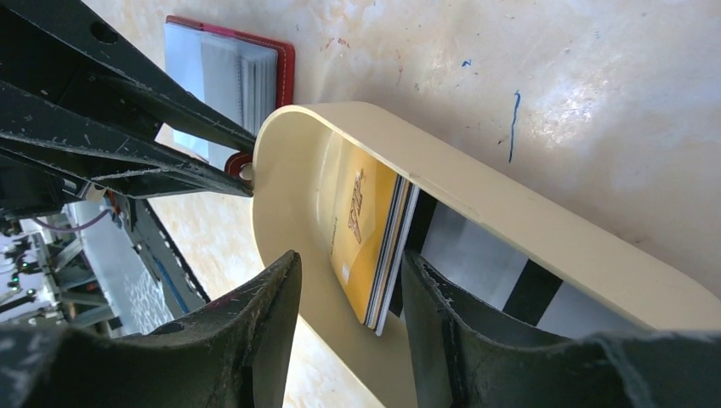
Compared with the jaws, the beige tray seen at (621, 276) is off to the right.
